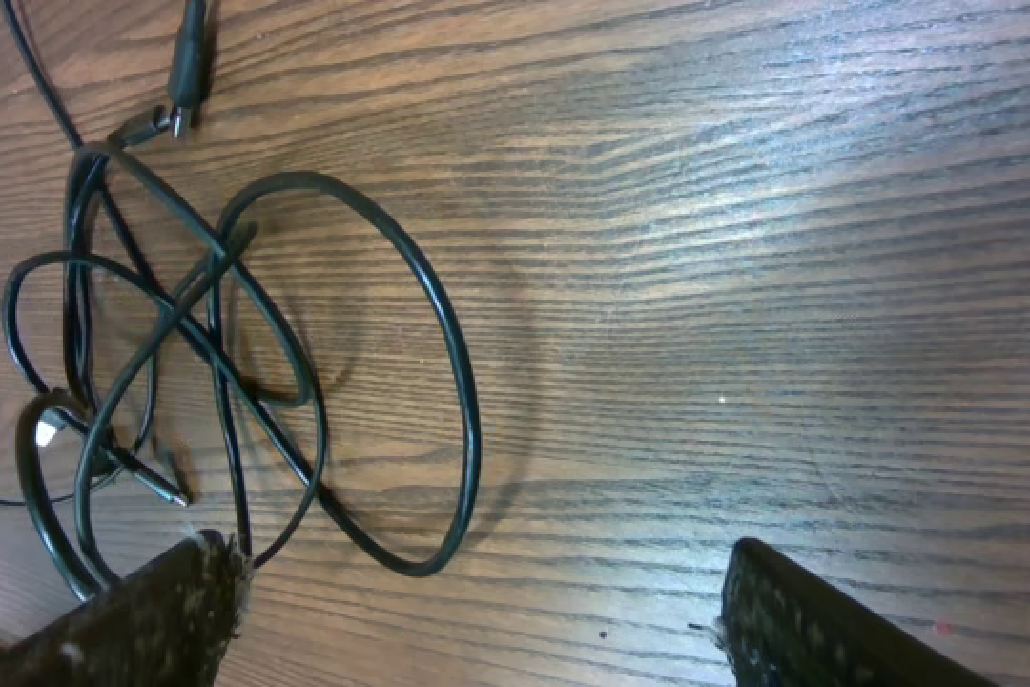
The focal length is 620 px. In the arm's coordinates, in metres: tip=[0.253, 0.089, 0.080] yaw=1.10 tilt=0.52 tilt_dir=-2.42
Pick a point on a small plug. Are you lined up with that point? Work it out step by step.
Small plug: at (184, 86)
Spot straight below the gripper: (645, 396)
Error right in the image ~ -0.174 m
Error up in the image ~ 0.093 m
Image right, in the arm's axes = (cos(yaw), sin(yaw)) = (cos(1.10), sin(1.10)) = (0.454, 0.891)
Image up, in the arm's axes = (-sin(yaw), cos(yaw)) = (-0.891, 0.454)
Move = error right * image right + error up * image up = -0.174 * (0.454, 0.891) + 0.093 * (-0.891, 0.454) = (-0.162, -0.113) m
Goal = tip + move = (0.253, 0.089) + (-0.162, -0.113) = (0.091, -0.024) m
Distance to move = sqrt((-0.162)**2 + (-0.113)**2) = 0.198 m
Lined up (within 0.02 m)? 0.198 >= 0.02, so no
